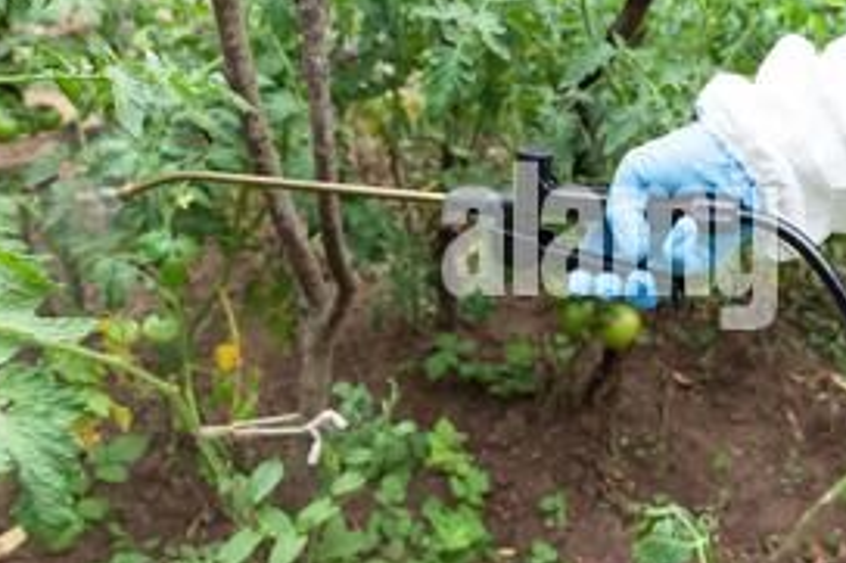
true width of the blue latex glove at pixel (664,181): 8.2 cm
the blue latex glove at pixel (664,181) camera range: 90.8 cm
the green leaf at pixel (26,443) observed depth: 72.0 cm
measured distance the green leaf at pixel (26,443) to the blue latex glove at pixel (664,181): 40.5 cm
